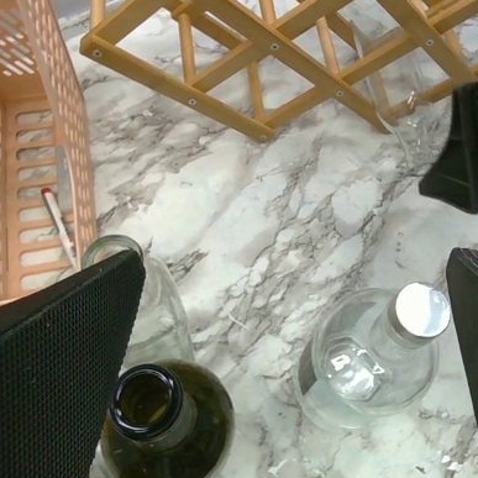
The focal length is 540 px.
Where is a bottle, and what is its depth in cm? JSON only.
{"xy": [363, 371], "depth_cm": 34.4}
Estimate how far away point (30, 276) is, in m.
0.502
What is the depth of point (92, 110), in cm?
60.1
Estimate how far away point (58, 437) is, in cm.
10.0
